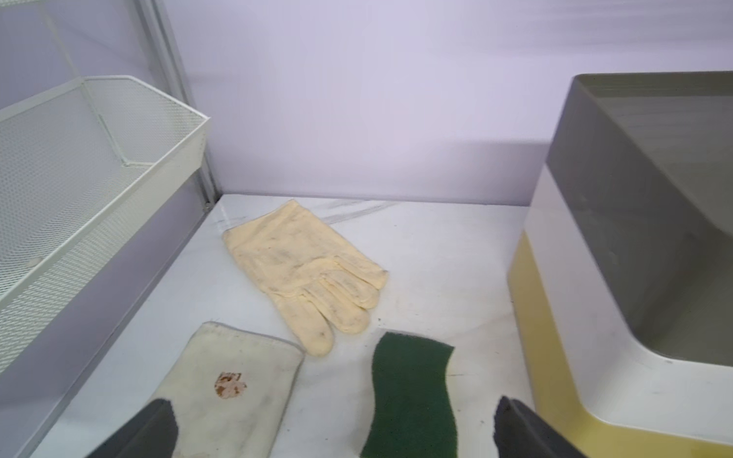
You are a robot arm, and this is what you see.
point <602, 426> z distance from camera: 9.2 in.
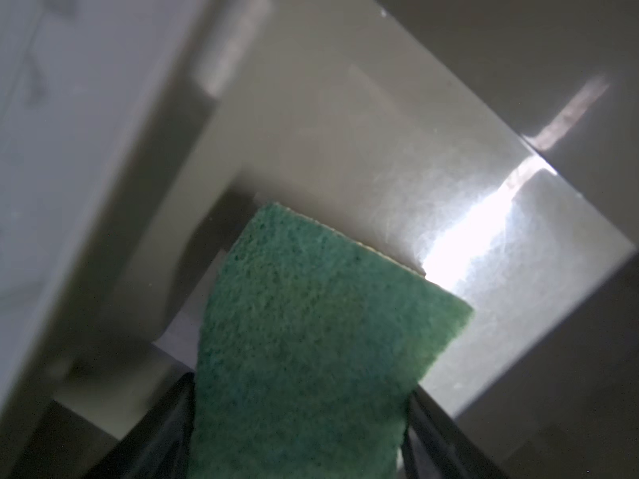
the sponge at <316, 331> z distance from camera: 3.0 in.
